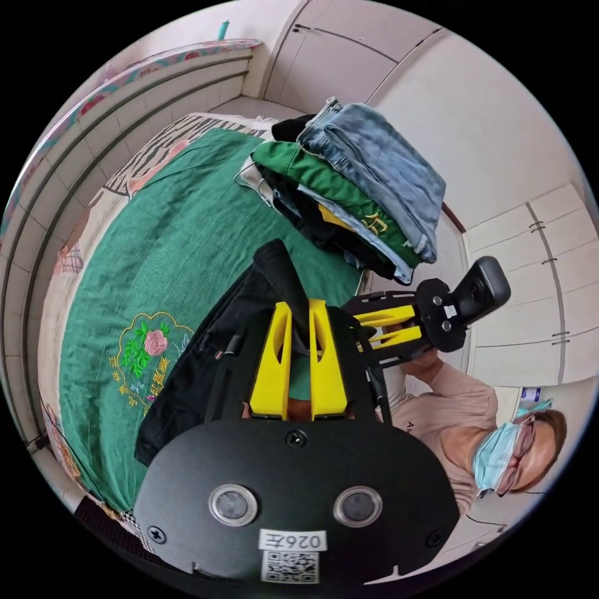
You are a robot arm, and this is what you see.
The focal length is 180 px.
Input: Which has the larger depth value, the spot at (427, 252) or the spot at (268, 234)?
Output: The spot at (268, 234).
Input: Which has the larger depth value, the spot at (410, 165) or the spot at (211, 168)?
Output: The spot at (211, 168).
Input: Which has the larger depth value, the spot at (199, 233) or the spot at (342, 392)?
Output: The spot at (199, 233).
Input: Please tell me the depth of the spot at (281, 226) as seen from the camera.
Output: Approximately 0.491 meters.
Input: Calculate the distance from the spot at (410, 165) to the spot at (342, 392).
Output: Approximately 0.531 meters.
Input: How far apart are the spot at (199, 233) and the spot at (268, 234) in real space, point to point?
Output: Approximately 0.194 meters.
